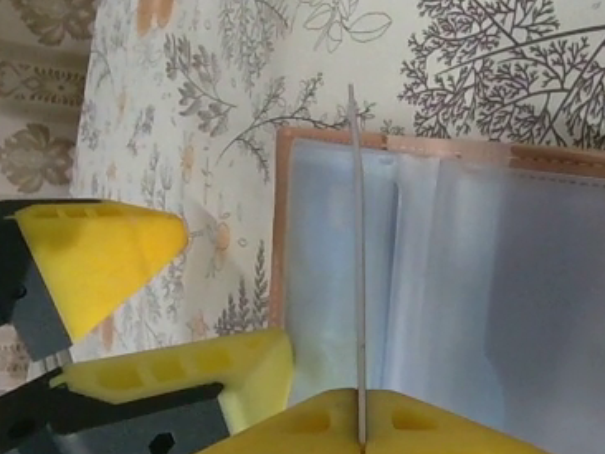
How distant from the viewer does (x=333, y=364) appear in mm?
176

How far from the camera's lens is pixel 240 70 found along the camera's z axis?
260 millimetres

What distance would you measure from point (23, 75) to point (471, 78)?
539 mm

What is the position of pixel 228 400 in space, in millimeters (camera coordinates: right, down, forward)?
(-17, 41, 160)

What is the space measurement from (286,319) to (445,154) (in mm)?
76

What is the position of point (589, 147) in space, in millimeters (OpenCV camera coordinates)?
(54, -15, 116)

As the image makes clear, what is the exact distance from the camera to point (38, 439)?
14.5 centimetres

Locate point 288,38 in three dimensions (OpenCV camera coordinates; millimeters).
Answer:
(-5, -66, 225)

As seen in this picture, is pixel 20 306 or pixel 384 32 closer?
pixel 384 32

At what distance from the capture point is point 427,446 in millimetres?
74

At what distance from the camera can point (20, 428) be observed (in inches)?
5.86

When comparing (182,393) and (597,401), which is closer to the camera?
(597,401)

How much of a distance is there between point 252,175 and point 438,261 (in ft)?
0.371

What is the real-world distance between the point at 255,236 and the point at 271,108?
0.048m

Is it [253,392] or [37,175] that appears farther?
[37,175]

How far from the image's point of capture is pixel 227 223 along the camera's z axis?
10.41 inches

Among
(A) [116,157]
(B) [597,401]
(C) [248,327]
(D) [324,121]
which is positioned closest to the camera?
(B) [597,401]

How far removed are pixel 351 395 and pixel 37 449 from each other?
0.289 ft

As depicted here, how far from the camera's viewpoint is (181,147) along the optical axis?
0.318 m

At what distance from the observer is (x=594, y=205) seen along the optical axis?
112 millimetres

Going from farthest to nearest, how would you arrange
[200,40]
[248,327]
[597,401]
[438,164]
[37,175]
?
1. [37,175]
2. [200,40]
3. [248,327]
4. [438,164]
5. [597,401]

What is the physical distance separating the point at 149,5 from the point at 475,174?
0.301 meters

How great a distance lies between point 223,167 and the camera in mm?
271
